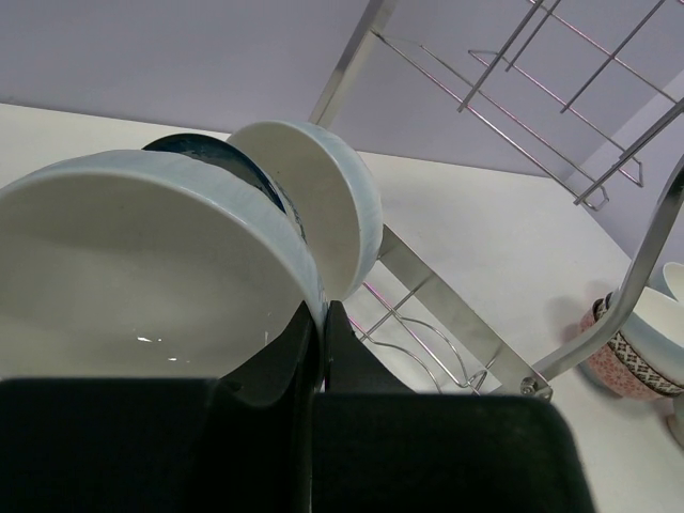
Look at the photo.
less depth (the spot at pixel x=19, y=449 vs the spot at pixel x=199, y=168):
the spot at pixel x=19, y=449
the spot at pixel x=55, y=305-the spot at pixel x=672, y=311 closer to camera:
the spot at pixel x=55, y=305
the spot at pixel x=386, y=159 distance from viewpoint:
22 inches
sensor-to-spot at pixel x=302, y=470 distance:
3 inches
